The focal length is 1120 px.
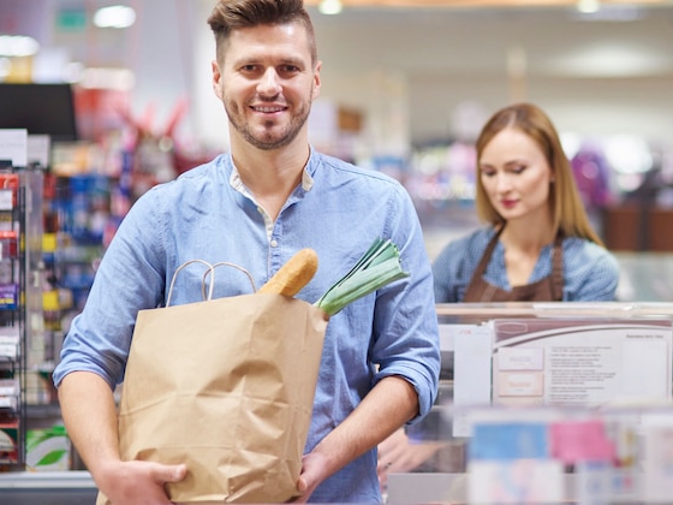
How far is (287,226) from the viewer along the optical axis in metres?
2.11

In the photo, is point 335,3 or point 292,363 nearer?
point 292,363

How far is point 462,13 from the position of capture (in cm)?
781

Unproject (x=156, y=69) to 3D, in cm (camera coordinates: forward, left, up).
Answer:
(1024, 164, 167)

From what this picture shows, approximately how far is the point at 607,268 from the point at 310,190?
141 cm

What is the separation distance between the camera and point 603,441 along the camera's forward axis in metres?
1.22

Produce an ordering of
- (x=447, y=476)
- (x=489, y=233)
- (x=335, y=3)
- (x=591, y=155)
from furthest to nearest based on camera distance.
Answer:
1. (x=591, y=155)
2. (x=335, y=3)
3. (x=489, y=233)
4. (x=447, y=476)

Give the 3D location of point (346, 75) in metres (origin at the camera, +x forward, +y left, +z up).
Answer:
(13.94, -0.13, 2.20)

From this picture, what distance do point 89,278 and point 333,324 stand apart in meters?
3.39

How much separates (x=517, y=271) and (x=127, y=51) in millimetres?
8023

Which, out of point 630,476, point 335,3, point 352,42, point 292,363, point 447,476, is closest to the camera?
point 630,476

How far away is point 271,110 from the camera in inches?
78.9

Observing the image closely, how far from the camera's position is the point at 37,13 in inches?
377

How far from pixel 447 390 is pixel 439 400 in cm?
4

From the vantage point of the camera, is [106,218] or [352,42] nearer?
[106,218]

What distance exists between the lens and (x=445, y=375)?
2.56 meters

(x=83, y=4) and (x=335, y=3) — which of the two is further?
(x=83, y=4)

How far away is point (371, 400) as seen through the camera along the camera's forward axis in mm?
1992

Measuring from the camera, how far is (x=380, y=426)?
1.98m

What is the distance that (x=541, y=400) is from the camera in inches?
98.8

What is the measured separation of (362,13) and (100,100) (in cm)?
442

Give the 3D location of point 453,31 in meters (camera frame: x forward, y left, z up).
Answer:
(14.19, -1.48, 2.79)

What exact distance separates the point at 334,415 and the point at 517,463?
0.87 metres
